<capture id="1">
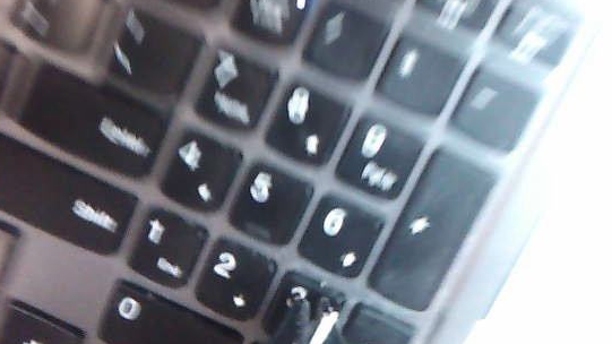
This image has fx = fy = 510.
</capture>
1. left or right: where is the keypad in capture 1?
Left.
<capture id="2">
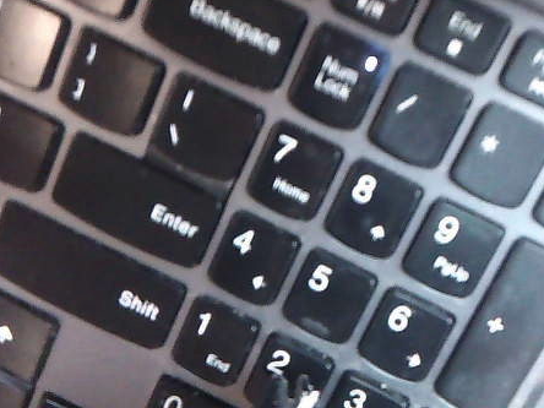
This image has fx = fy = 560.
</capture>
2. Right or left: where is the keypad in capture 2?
Right.
